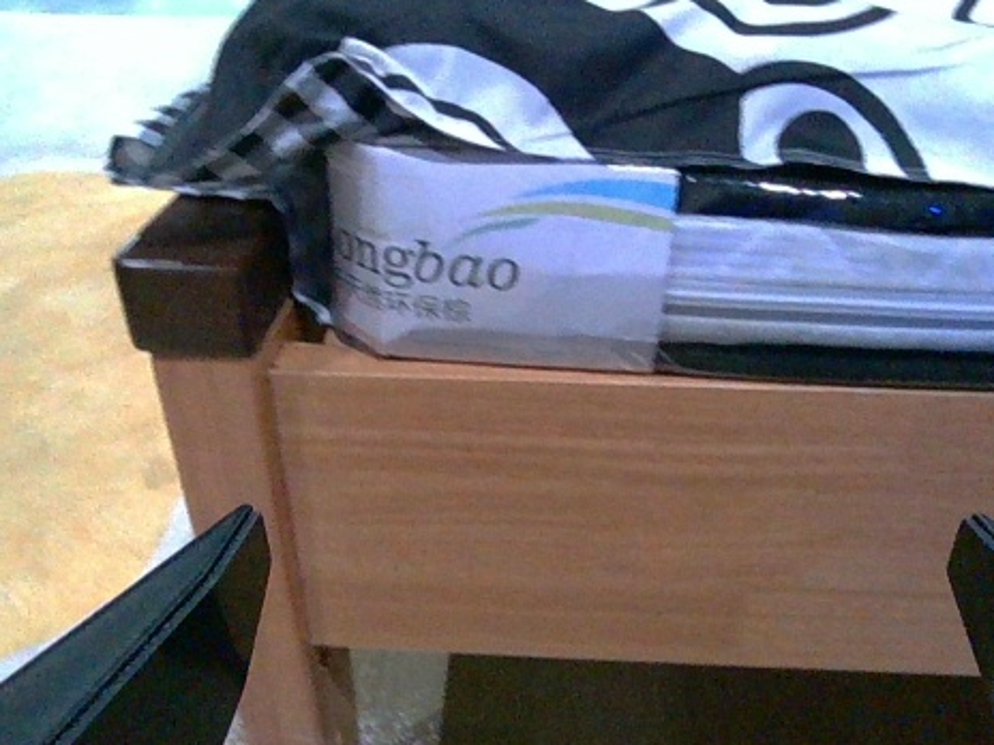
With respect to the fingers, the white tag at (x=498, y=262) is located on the left.
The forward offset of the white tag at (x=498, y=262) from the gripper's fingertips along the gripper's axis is 0.208 m.
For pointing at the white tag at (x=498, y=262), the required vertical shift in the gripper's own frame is down.
